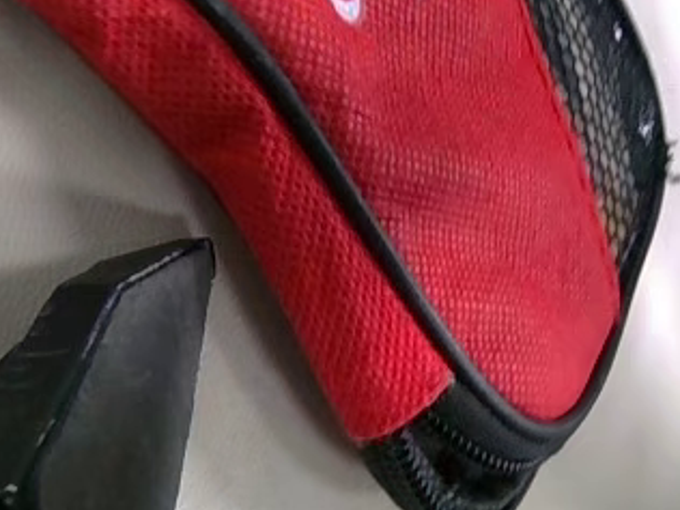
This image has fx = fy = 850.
Tell me the distance from the viewpoint to pixel column 95, row 437. (Unit: mm) Digits only.
71
Is pixel column 631, row 261 farther from the camera than pixel column 295, row 119, or is it the other way around?
pixel column 631, row 261
Compared with pixel column 523, row 465, is pixel column 143, row 457 closer to the camera? Reply YES or NO.
YES.
Estimate the camera's range to pixel column 375, row 347. (Unit: mm) Digits only.
108
